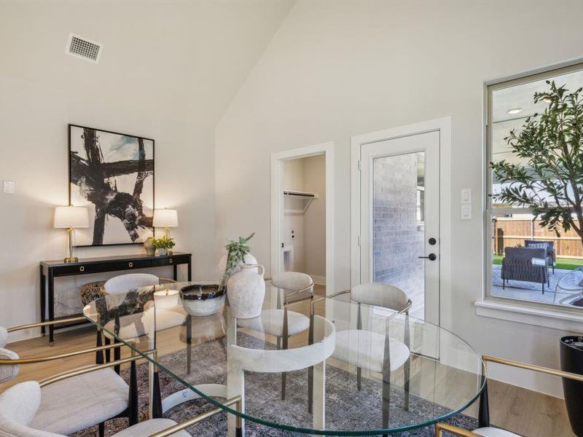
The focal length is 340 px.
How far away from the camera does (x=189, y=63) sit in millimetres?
4386

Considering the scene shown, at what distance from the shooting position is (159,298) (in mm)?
2701

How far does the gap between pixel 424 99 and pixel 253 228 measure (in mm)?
2698

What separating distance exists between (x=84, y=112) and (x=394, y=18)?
12.1 feet

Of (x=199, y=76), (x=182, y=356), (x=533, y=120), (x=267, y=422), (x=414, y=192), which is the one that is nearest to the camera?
(x=267, y=422)

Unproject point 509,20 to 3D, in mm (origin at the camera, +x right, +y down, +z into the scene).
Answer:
(1687, -1533, 2544)

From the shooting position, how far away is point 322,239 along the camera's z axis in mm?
6679

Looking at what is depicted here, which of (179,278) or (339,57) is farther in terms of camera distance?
(179,278)

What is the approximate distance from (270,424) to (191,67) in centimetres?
441

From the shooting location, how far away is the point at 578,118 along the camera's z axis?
1.99m

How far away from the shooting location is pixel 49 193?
13.0 ft

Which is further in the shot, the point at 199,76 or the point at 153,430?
the point at 199,76

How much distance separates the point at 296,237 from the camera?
6767 millimetres

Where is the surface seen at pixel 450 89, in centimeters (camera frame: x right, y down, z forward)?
(137, -111, 285)

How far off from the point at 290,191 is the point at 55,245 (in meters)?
3.62

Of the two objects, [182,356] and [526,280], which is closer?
[182,356]

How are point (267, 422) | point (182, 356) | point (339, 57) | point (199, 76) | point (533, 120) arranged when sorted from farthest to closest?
1. point (199, 76)
2. point (339, 57)
3. point (533, 120)
4. point (182, 356)
5. point (267, 422)

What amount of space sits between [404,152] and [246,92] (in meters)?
2.62

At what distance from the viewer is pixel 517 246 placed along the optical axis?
2.64m

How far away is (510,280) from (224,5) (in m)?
4.11

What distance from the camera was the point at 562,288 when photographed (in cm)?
244

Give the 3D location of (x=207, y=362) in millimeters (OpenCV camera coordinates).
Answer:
(-420, 721, 1708)

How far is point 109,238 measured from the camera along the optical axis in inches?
172
